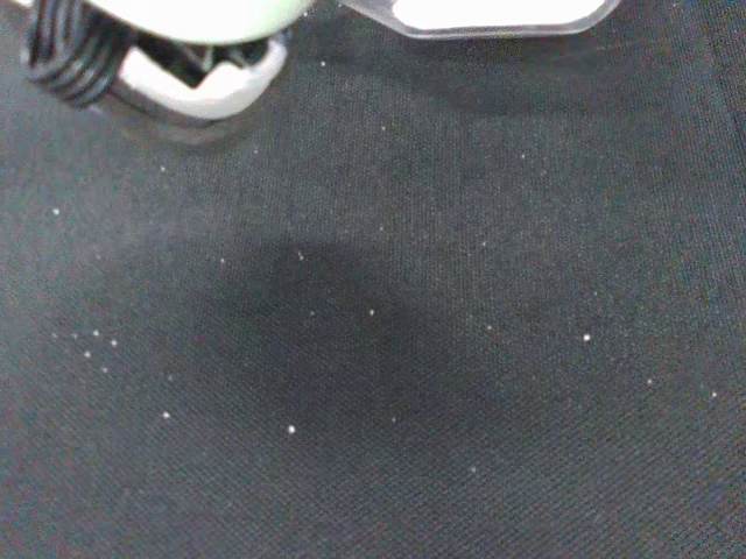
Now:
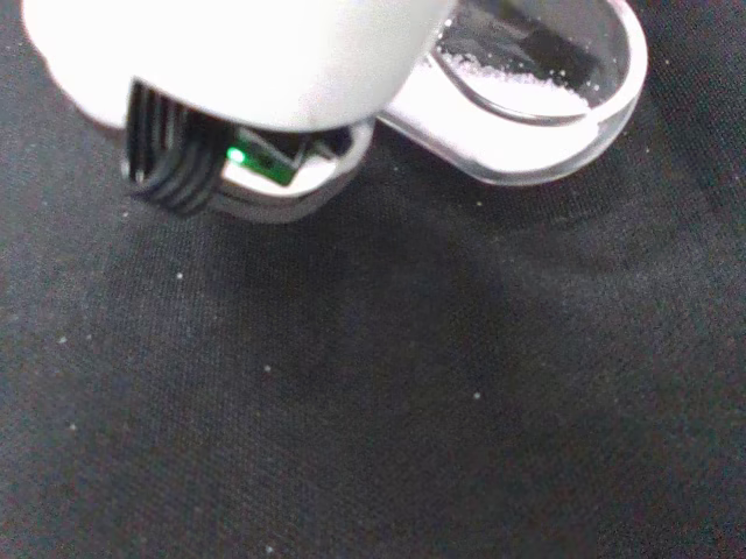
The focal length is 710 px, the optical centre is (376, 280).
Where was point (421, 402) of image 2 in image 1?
[489, 155]
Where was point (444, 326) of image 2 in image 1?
[511, 110]
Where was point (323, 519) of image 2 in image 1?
[418, 215]
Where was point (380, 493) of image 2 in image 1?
[456, 204]
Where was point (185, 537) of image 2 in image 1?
[331, 216]
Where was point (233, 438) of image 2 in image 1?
[362, 165]
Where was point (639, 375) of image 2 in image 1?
[641, 150]
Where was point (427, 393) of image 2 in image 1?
[494, 150]
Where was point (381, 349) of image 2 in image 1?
[465, 121]
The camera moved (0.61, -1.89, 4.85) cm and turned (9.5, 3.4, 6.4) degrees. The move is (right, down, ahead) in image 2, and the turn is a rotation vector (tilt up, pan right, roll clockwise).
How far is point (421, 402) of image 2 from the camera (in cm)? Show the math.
Match in image 1: (489, 155)
Lens distortion: small
Without the rotation = (489, 155) rotated by (-9.5, -3.4, -6.4) degrees = (437, 265)
Disparity in y = 265 - 402 = -137 px
Pixels from centre = 265 - 280 = -15 px
Depth = (focal length × move down - pixels from centre × move ahead) / disparity = (710 × (-1.89) - (-15) × 4.85) / (-137) = (-1341.9 - (-72.75)) / (-137) = -1269.15 / (-137) = 9.3 cm
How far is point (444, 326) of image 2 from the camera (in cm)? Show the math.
Match in image 1: (511, 110)
Lens distortion: small
Without the rotation = (511, 110) rotated by (-9.5, -3.4, -6.4) degrees = (452, 220)
Disparity in y = 220 - 326 = -106 px
Pixels from centre = 220 - 280 = -60 px
Depth = (focal length × move down - pixels from centre × move ahead) / disparity = (710 × (-1.89) - (-60) × 4.85) / (-106) = (-1341.9 - (-291)) / (-106) = -1050.9 / (-106) = 9.9 cm
